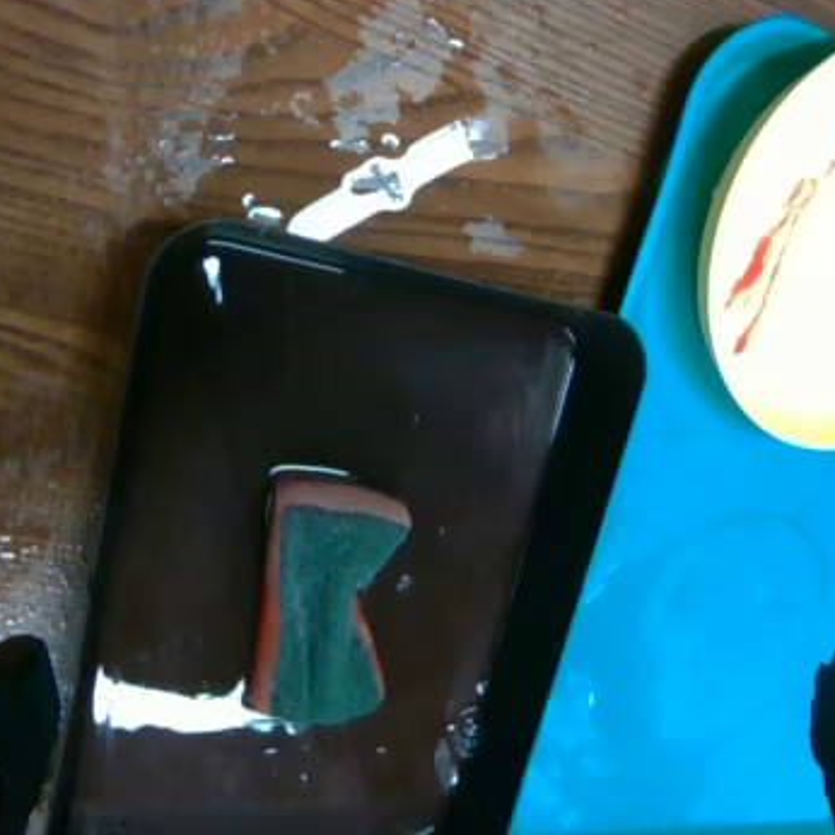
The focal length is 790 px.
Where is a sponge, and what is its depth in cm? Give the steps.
Location: (341, 524)
Opposite edges: (308, 724), (346, 481)
Apparent size = √((346 − 308)² + (724 − 481)²) = 246 px
True size ≈ 9.7 cm
Distance from the camera = focal length × true size ÷ apparent size = 790 × 9.7 ÷ 246 = 31.2 cm
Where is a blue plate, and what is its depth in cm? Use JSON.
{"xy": [732, 590], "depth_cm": 40.4}
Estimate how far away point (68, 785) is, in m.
0.31
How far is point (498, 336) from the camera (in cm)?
32.4
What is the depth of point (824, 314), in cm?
37.8
